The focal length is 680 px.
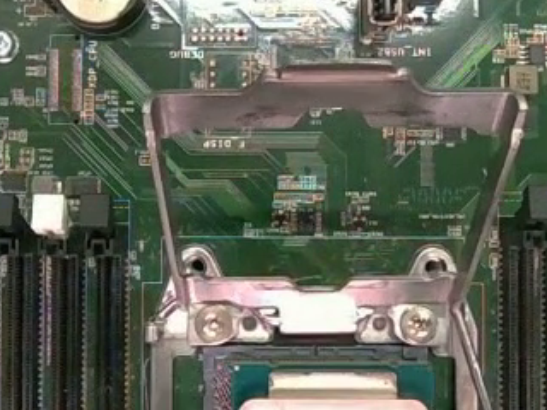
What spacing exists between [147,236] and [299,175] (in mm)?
39

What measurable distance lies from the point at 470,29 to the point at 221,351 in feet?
0.32

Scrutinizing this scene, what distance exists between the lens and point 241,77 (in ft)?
0.53

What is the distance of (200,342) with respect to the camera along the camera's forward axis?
0.16 m

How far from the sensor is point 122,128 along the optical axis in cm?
16.1

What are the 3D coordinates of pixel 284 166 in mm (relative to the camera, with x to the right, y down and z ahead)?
(3, -9, 161)

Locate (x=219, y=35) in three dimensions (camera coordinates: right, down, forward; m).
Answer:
(-0.013, -0.041, 0.161)

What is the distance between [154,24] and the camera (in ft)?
0.53

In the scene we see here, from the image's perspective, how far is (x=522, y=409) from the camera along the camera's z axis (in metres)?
0.16

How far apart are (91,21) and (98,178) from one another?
0.120 feet

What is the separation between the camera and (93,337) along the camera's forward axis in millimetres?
158

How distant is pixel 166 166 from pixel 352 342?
0.195 ft

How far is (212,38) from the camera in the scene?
6.34 inches

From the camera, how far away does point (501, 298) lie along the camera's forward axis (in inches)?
6.26

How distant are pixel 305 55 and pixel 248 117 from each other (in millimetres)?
20

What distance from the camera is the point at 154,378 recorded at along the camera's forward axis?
0.16m

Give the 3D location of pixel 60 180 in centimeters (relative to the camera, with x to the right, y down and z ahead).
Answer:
(-5.1, -0.6, 16.0)

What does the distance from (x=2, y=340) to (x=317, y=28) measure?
0.10 m
